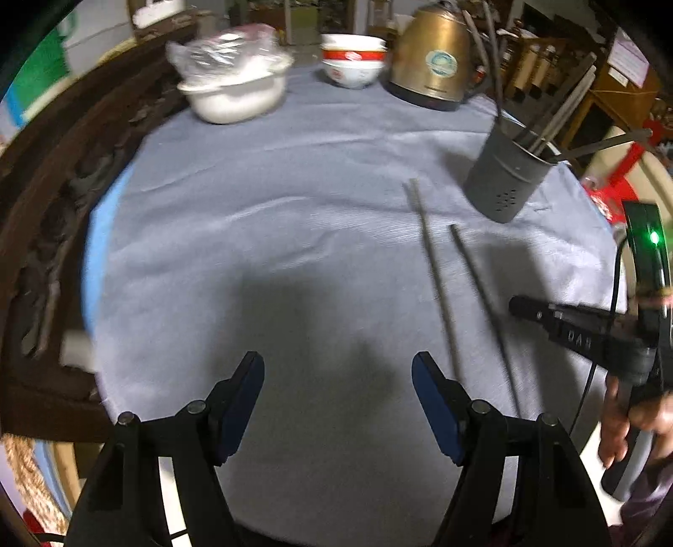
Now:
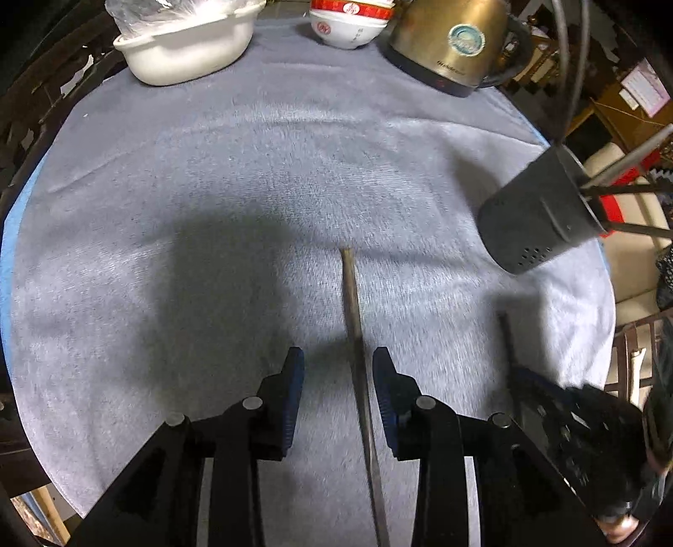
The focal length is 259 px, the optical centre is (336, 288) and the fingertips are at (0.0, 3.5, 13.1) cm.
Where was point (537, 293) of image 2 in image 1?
[526, 236]
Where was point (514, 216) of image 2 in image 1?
[486, 178]
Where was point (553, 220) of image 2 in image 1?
[506, 167]
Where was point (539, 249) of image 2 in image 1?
[507, 193]
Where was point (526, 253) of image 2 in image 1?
[499, 200]
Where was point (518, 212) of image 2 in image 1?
[487, 174]
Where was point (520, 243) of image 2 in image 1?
[491, 192]
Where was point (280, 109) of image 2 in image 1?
[316, 135]
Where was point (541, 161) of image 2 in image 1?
[490, 134]
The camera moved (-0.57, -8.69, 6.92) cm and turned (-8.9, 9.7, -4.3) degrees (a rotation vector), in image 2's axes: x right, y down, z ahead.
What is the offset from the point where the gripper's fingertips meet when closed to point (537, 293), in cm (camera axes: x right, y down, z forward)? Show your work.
Same point in image 1: (526, 236)
Lens distortion: too large to triangulate
Depth by eye ~ 19.0 cm
Right of the camera ~ 19.1 cm
Down from the camera ~ 0.5 cm
Offset = (right, down, depth) - fingertips = (19.1, 0.5, 19.0) - (0.0, 3.5, 13.1) = (19.1, -3.0, 5.9) cm
Between the fingers? no
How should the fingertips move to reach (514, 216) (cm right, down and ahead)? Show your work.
Same point in image 1: (486, 178)
Lens distortion: too large to triangulate
Depth by eye ~ 15.3 cm
Right of the camera ~ 13.2 cm
Down from the camera ~ -5.3 cm
Offset = (right, down, depth) - fingertips = (13.2, -5.3, 15.3) - (0.0, 3.5, 13.1) = (13.2, -8.8, 2.2) cm
Between the fingers? no
